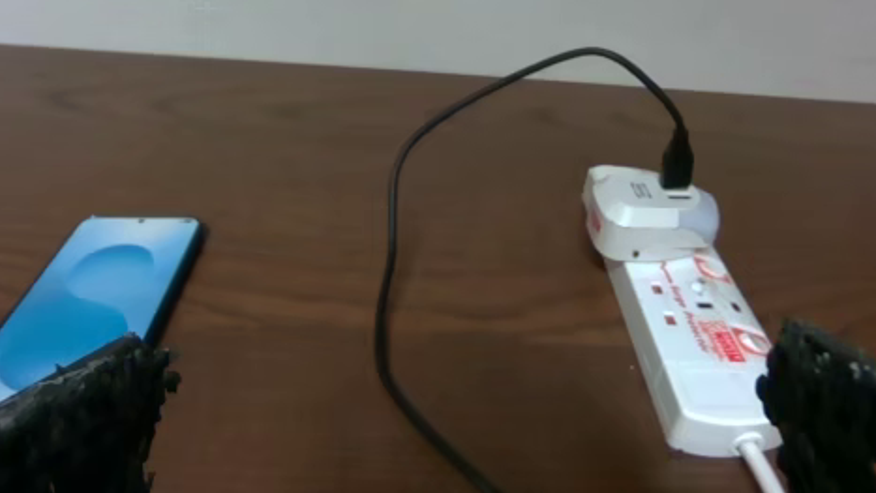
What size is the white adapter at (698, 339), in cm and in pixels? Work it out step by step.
True span ≈ 15.4 cm
Edges: (635, 170), (742, 454)
Apparent span = √((742 - 635)² + (454 - 170)²) = 303 px
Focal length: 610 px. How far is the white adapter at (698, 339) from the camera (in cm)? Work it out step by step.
Distance from the camera = focal length · true span / apparent span = 610 · 15.4 / 303 = 31.0 cm
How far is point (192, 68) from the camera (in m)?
0.581
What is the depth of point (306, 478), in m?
0.251
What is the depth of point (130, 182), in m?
0.420
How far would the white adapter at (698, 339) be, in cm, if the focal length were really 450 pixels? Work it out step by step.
Distance from the camera = focal length · true span / apparent span = 450 · 15.4 / 303 = 22.9 cm
